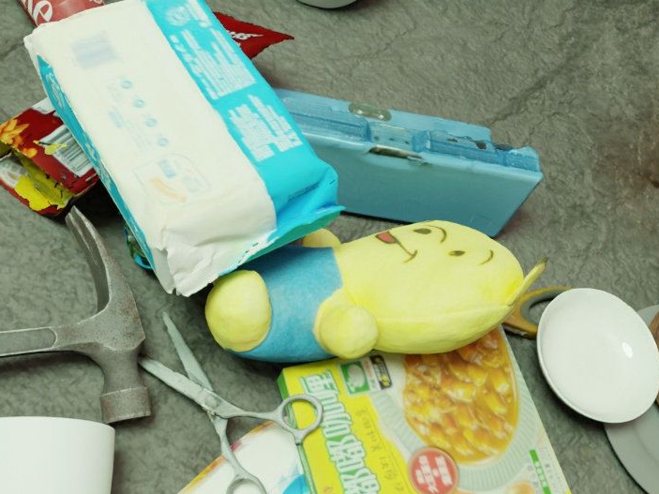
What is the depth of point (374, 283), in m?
0.526
